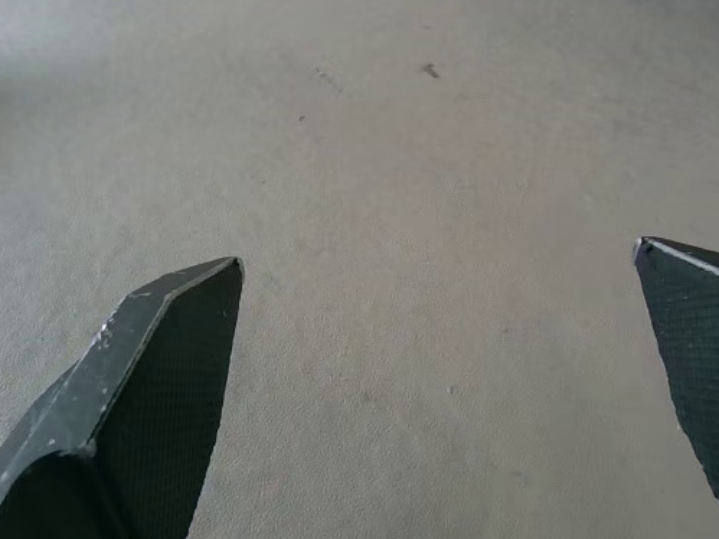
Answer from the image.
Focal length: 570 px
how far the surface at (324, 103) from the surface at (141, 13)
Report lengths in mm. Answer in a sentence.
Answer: The distance separating the surface at (324, 103) and the surface at (141, 13) is roughly 85 mm.
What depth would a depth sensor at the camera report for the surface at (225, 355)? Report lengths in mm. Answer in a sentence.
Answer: The surface at (225, 355) has a depth from the camera of 95 mm.
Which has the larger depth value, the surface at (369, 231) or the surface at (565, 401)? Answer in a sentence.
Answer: Of the surface at (369, 231) and the surface at (565, 401), the more distant from the viewpoint is the surface at (369, 231).
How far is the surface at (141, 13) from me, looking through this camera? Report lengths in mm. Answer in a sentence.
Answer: The estimated depth of the surface at (141, 13) from the camera is 207 mm.
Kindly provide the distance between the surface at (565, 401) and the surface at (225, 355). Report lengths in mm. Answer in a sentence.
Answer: The 3D distance between the surface at (565, 401) and the surface at (225, 355) comes to 71 mm.
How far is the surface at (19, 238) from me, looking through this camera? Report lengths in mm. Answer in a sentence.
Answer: In this image, the depth of the surface at (19, 238) is roughly 150 mm.
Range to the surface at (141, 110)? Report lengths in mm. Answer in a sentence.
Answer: The surface at (141, 110) lies at roughly 177 mm from the camera.
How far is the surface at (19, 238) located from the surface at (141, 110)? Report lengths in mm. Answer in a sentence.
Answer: A straight line from the surface at (19, 238) to the surface at (141, 110) would be 54 mm long.
